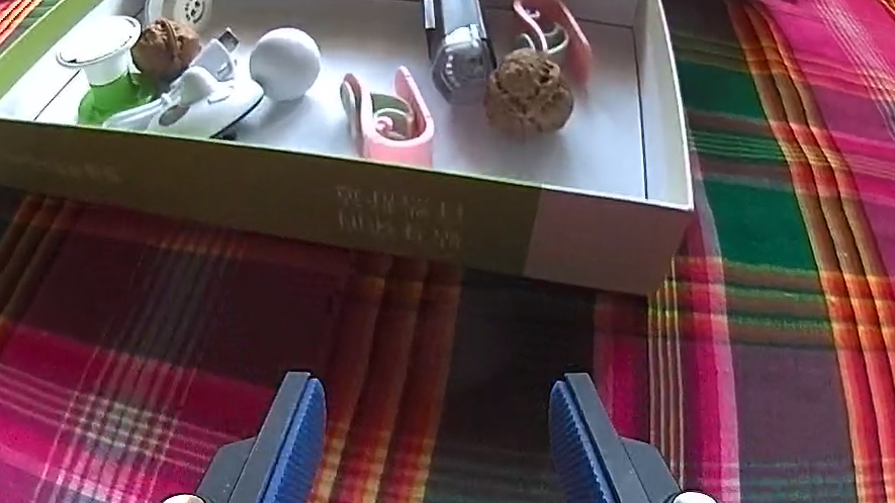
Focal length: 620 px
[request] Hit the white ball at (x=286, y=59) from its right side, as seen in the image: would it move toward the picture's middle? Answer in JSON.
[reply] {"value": "no"}
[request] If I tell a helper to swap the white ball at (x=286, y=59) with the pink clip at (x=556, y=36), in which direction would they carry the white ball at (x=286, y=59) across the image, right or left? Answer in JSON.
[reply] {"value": "right"}
